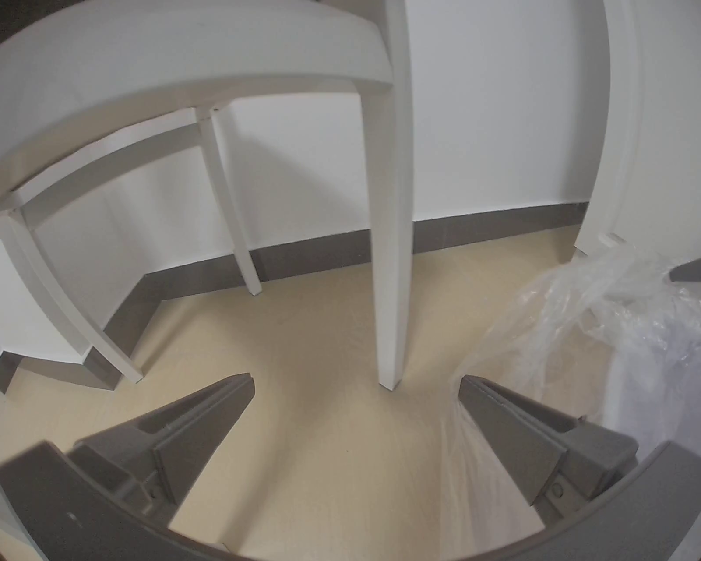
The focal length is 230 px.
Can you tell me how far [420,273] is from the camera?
0.522 meters

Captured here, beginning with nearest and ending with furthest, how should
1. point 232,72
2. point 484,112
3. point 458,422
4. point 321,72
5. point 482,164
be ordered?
1. point 232,72
2. point 321,72
3. point 458,422
4. point 484,112
5. point 482,164

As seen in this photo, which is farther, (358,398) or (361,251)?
(361,251)

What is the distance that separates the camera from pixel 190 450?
51 mm

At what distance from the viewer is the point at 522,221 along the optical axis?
22.47 inches

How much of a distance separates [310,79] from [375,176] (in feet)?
0.263

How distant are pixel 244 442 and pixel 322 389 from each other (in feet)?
0.462

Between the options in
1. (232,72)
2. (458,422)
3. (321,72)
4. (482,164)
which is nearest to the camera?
(232,72)

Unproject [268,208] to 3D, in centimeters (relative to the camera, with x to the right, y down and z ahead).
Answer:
(-17.4, -15.2, 45.4)

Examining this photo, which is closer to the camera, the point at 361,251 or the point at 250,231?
the point at 250,231

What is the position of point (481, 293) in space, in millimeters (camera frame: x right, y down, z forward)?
(279, 30, 444)

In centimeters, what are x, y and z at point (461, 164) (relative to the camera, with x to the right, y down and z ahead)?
(25.6, -26.7, 45.4)

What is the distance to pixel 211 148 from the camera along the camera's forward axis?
0.316m

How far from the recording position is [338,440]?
0.269 metres

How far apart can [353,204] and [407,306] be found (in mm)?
325

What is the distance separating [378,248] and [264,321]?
0.355 m

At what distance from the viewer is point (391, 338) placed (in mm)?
239

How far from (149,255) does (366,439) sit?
0.618 m

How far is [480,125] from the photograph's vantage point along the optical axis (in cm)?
40.1

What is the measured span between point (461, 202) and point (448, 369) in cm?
40.0

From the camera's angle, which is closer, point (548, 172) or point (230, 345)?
point (230, 345)

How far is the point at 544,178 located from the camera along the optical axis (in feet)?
1.636
